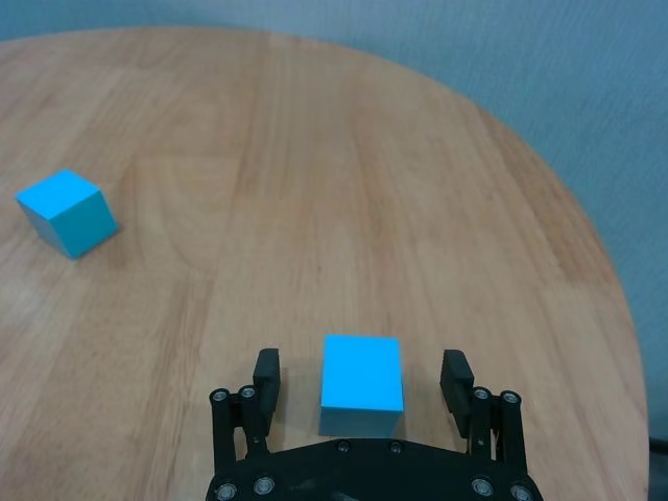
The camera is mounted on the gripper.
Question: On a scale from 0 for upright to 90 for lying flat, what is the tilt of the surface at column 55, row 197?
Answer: Approximately 89 deg

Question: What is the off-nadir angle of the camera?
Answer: Approximately 43 deg

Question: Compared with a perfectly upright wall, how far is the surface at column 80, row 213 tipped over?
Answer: Approximately 2 deg

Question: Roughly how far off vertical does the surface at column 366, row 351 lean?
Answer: Approximately 89 deg

